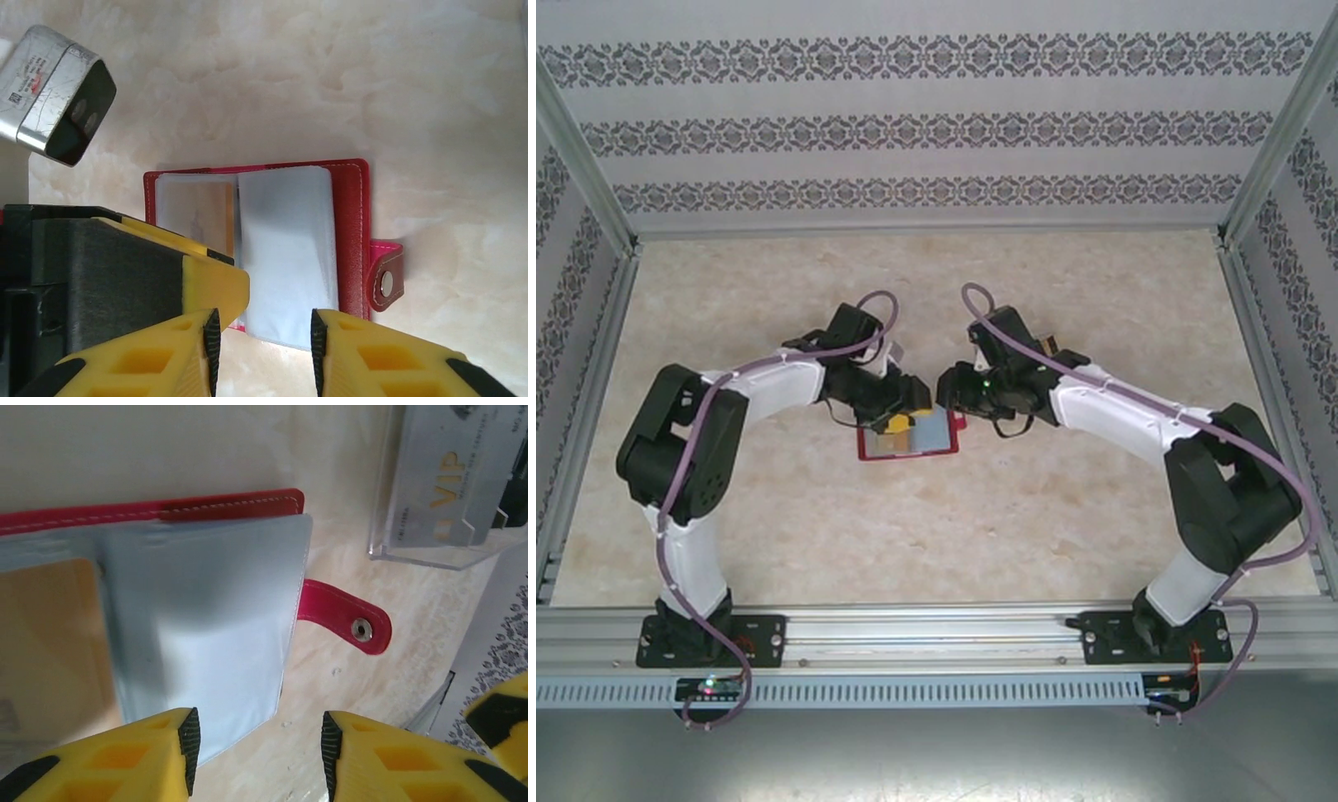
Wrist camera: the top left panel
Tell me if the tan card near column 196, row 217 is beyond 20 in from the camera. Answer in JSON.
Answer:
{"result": false}
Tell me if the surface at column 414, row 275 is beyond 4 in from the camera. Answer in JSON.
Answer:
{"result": true}
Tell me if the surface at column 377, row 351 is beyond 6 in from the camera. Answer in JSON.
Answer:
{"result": false}
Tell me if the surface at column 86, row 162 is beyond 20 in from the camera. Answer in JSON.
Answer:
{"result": false}
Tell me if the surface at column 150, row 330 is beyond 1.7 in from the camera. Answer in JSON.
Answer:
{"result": true}
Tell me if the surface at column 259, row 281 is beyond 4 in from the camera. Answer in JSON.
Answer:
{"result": true}
